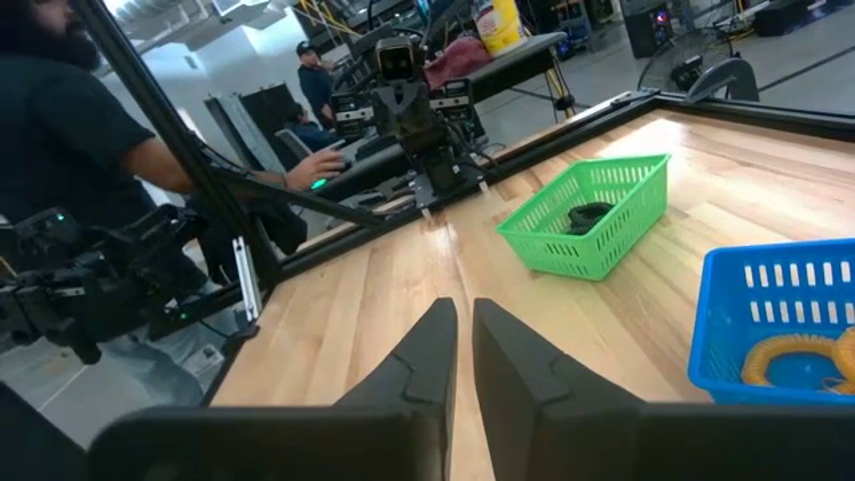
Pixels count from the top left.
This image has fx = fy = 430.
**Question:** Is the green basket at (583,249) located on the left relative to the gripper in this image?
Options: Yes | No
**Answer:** No

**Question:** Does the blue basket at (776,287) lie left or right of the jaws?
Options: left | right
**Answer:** right

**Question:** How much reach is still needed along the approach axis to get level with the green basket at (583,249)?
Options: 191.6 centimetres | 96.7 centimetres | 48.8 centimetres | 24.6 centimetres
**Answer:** 24.6 centimetres

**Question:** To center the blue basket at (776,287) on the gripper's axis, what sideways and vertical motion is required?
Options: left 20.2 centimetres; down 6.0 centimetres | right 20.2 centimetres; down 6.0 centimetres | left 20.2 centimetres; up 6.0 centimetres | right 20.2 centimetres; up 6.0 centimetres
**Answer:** right 20.2 centimetres; down 6.0 centimetres

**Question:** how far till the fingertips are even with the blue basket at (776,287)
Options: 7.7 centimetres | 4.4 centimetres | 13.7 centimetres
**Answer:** 13.7 centimetres

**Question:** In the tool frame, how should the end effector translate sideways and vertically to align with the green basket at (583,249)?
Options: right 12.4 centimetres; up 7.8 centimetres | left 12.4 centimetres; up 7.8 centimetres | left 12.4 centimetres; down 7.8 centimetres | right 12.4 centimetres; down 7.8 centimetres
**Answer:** right 12.4 centimetres; down 7.8 centimetres

